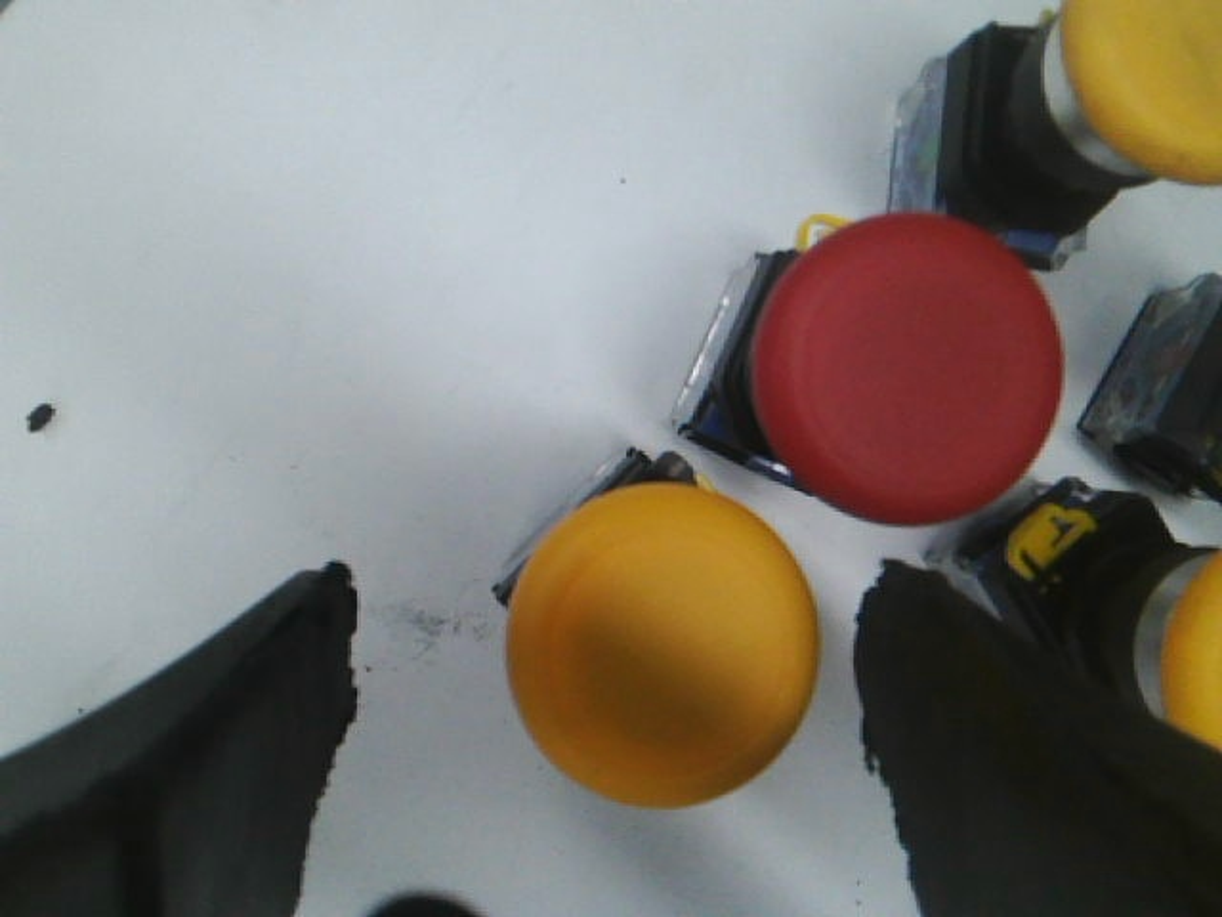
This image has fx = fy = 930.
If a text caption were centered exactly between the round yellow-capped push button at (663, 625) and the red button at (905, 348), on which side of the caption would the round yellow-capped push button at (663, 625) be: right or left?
left
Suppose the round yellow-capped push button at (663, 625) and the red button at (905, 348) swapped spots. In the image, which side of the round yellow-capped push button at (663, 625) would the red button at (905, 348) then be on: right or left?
left
